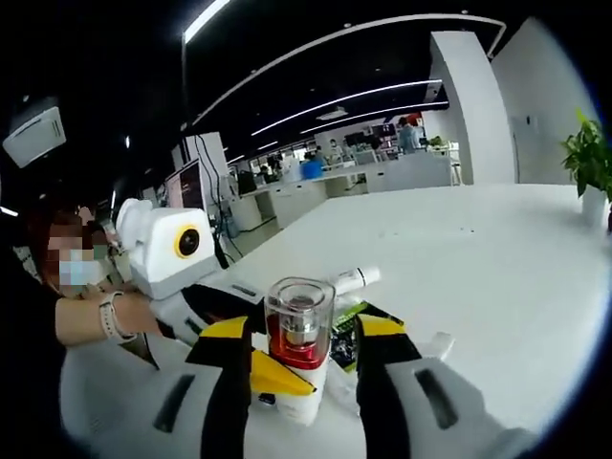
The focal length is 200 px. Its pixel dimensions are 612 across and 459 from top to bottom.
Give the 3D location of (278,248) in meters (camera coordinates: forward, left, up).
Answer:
(0.674, 0.087, -0.065)

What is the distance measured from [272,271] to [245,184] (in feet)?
10.955

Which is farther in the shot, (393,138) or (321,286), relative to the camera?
(393,138)

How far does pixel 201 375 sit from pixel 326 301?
74mm

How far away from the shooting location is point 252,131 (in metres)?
4.920

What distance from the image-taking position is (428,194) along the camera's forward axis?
2.583ft

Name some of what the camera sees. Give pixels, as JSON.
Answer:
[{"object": "person", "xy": [72, 305]}]

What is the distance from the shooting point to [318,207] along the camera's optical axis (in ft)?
3.552

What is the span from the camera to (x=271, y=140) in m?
5.217

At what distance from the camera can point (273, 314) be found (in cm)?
10.3

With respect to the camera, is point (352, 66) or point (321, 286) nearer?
point (321, 286)

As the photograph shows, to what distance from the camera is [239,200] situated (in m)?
3.538

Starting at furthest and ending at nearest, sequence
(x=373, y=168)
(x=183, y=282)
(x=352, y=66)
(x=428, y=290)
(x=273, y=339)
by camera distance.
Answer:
(x=352, y=66) > (x=373, y=168) > (x=428, y=290) > (x=183, y=282) > (x=273, y=339)

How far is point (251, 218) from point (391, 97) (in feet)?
15.260

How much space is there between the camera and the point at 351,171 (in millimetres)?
2548

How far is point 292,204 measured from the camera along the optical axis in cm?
298.1

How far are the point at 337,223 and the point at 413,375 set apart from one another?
0.716 m

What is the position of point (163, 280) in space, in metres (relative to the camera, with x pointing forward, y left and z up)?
(0.119, 0.104, -0.038)
